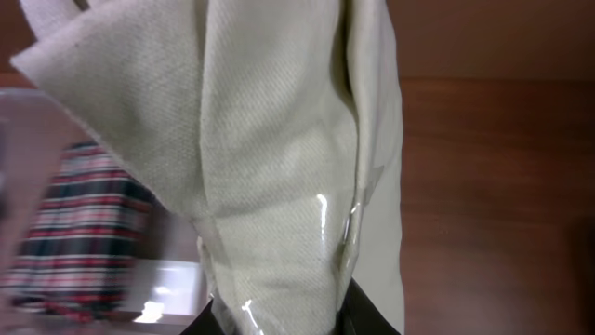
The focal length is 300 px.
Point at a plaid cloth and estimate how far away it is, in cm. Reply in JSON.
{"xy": [69, 274], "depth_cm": 34.5}
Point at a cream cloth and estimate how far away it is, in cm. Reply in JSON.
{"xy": [205, 84], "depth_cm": 6.2}
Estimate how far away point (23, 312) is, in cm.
38.3
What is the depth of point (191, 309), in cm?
39.1
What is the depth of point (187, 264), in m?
0.411
